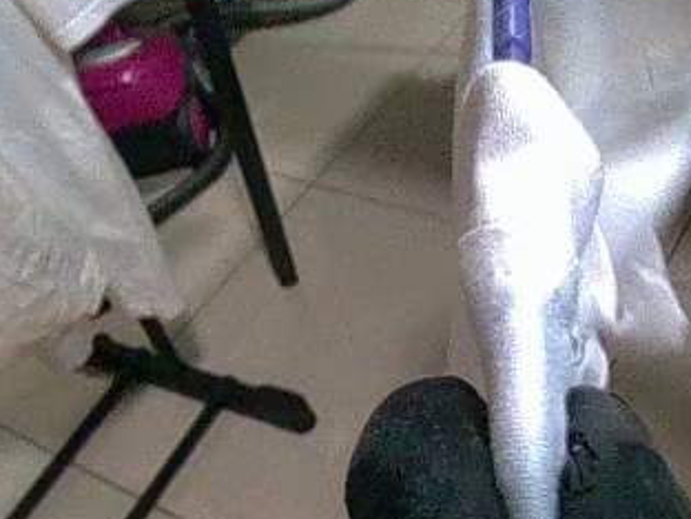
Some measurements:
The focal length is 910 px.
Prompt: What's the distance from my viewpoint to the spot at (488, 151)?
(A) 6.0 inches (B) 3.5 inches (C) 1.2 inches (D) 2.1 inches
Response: B

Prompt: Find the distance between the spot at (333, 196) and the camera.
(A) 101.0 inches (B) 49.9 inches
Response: B

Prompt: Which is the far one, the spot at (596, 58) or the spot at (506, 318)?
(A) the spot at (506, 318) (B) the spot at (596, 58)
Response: B

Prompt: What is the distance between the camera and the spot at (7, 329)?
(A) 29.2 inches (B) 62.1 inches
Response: A

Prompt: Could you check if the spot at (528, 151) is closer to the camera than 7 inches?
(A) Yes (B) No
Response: A

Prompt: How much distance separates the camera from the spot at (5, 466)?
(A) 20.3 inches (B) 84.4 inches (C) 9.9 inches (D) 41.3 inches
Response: D

